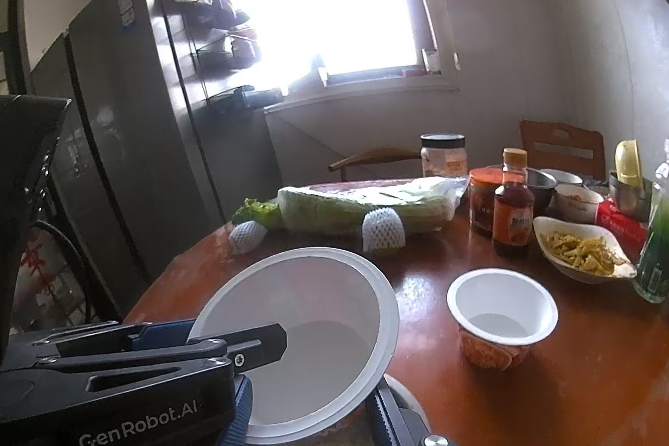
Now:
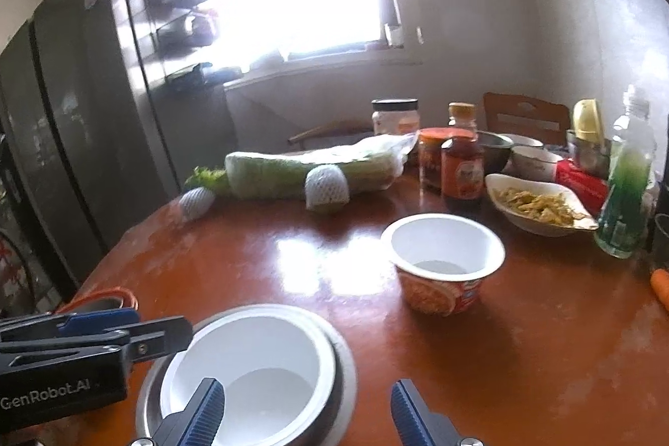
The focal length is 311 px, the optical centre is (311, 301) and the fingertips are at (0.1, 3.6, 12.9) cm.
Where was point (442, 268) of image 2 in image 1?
[500, 325]
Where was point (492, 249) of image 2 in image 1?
[547, 309]
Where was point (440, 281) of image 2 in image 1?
[503, 344]
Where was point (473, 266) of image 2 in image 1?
[529, 325]
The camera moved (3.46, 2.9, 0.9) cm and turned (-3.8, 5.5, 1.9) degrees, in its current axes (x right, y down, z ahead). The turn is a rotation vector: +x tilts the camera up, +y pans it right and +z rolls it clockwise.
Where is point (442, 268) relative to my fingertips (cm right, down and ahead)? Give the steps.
In image 1: (500, 325)
Lens distortion: too large to triangulate
Depth: about 29.1 cm
Right of the camera: about 13.2 cm
Down from the camera: about -3.3 cm
From the fingertips = (right, down, depth) - fingertips = (13.2, -3.3, 29.1) - (0.1, 3.6, 12.9) = (13.1, -6.9, 16.2) cm
Between the fingers? no
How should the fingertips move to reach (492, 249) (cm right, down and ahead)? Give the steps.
In image 1: (547, 309)
Lens distortion: too large to triangulate
Depth: about 23.4 cm
Right of the camera: about 15.8 cm
Down from the camera: about -4.5 cm
From the fingertips = (right, down, depth) - fingertips = (15.8, -4.5, 23.4) - (0.1, 3.6, 12.9) = (15.7, -8.1, 10.5) cm
Between the fingers? no
